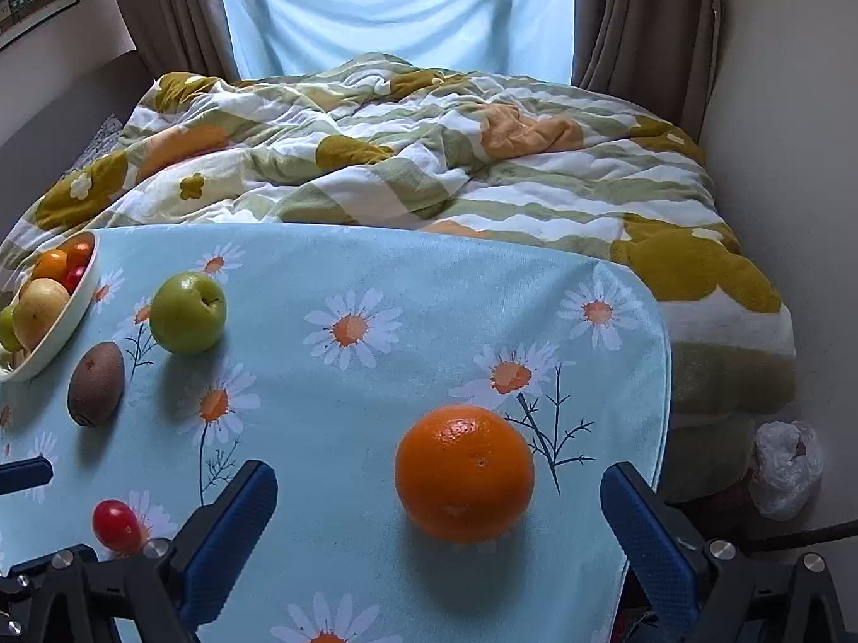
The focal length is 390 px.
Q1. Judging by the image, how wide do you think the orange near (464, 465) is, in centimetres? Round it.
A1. about 6 centimetres

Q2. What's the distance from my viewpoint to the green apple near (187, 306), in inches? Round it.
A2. about 8 inches

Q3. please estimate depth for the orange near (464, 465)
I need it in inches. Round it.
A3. about 6 inches

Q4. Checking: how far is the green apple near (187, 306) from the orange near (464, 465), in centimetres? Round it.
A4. about 18 centimetres

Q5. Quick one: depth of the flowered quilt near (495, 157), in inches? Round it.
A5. about 26 inches

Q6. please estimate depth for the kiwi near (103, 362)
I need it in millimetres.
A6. about 197 millimetres

